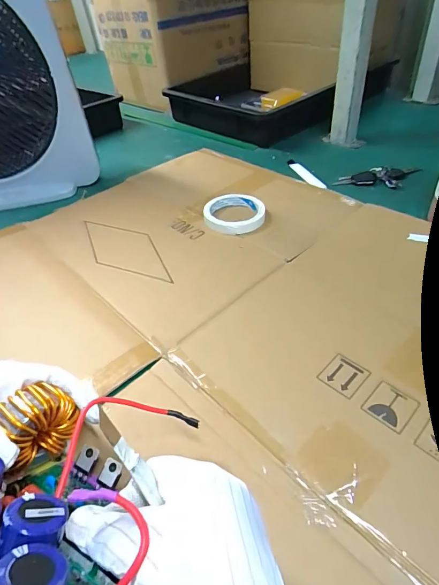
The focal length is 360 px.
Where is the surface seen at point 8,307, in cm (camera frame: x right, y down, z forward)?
(-26.9, 1.9, 46.2)

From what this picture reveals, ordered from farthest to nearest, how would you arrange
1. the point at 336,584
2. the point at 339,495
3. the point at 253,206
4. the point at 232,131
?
the point at 232,131, the point at 253,206, the point at 339,495, the point at 336,584

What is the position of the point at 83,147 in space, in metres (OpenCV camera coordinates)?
(-0.256, -0.274, 0.682)

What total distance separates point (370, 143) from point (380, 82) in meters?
0.363

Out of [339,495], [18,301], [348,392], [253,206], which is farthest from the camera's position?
[253,206]

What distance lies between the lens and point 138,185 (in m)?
0.680

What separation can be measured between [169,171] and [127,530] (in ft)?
2.148

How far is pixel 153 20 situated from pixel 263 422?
38.04 inches

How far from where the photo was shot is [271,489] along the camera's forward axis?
282mm

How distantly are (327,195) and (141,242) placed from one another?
315mm

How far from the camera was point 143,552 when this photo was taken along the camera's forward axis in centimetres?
17.7

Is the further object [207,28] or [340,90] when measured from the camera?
[207,28]

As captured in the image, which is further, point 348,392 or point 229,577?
point 348,392

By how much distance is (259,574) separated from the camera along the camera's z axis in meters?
0.167

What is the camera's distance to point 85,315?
0.440 metres

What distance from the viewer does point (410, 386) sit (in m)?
0.333

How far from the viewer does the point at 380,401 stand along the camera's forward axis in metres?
0.324

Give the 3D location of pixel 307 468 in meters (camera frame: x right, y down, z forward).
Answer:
(0.070, 0.141, 0.290)

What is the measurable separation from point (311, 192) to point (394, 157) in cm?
24.0

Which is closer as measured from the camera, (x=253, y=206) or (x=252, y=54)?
(x=253, y=206)

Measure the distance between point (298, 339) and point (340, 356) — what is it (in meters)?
0.046

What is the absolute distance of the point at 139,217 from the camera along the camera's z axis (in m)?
0.594

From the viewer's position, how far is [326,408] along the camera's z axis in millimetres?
325
